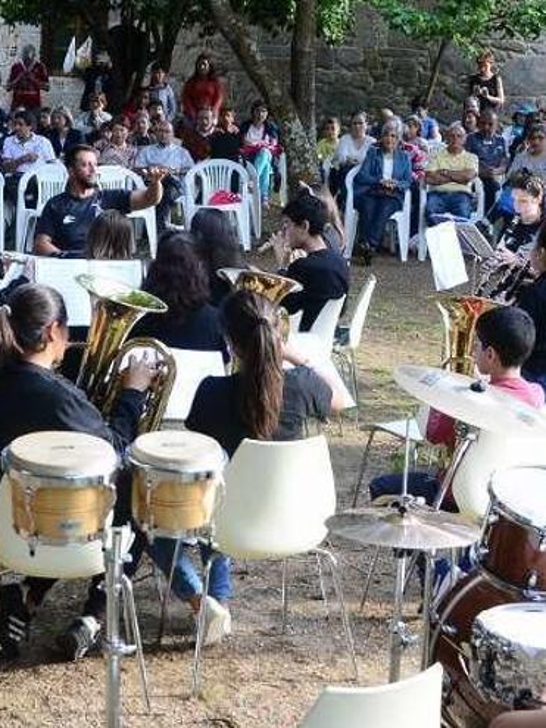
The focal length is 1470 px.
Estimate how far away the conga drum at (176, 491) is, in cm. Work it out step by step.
Opposite edges: (176, 430), (176, 539)
Real span ≈ 30.2 cm
Span in the image = 539 - 430 = 109 px
Distance from the camera = focal length · real span / span in the image = 1470 · 30.2 / 109 = 407.3 cm
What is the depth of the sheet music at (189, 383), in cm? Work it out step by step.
Opposite edges: (183, 349), (183, 421)
Real span ≈ 27.0 cm
Span in the image = 421 - 349 = 72 px
Distance from the camera = focal length · real span / span in the image = 1470 · 27.0 / 72 = 551.2 cm
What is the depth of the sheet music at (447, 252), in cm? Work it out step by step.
Opposite edges: (438, 224), (453, 289)
Real span ≈ 36.2 cm
Span in the image = √((453 - 438)² + (289 - 224)²) = 67 px
Distance from the camera = focal length · real span / span in the image = 1470 · 36.2 / 67 = 794.2 cm
